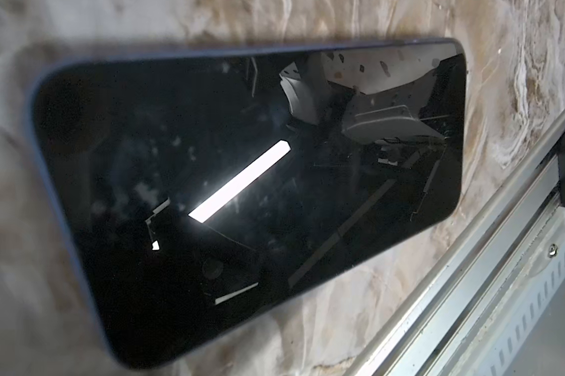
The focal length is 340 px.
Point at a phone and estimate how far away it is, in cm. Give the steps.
Location: (237, 170)
Opposite edges: (243, 49), (267, 309)
Apparent size = sqrt((267 - 243)^2 + (309 - 49)^2) = 261 px
Actual size: about 7.3 cm
Depth = focal length * actual size / apparent size = 340 * 7.3 / 261 = 9.5 cm
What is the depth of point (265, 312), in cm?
11.1
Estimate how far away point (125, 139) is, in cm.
7.8
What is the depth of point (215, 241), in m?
0.095
